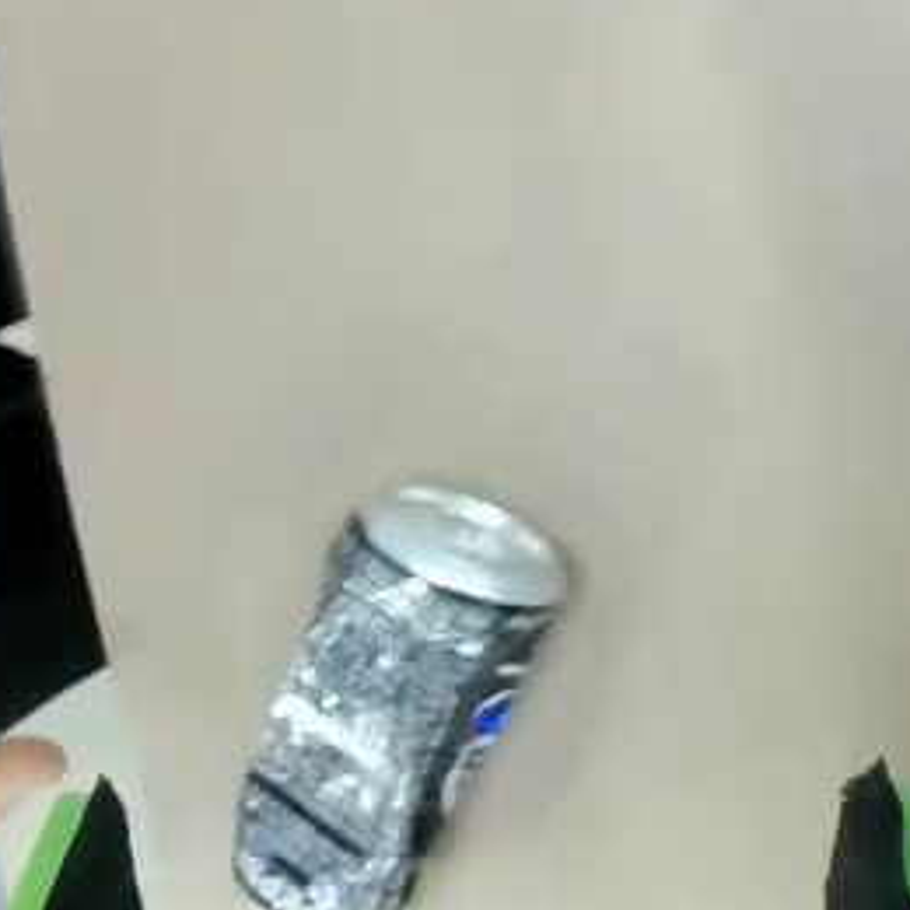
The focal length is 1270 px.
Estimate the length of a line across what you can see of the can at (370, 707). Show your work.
True size ~ 5.2 cm
Endpoints: (291, 671), (482, 758)
Size in pixels = sqrt((482 - 291)**2 + (758 - 671)**2) = 210 px
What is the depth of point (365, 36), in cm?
30.7
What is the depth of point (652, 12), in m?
0.28
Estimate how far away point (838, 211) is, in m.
0.27
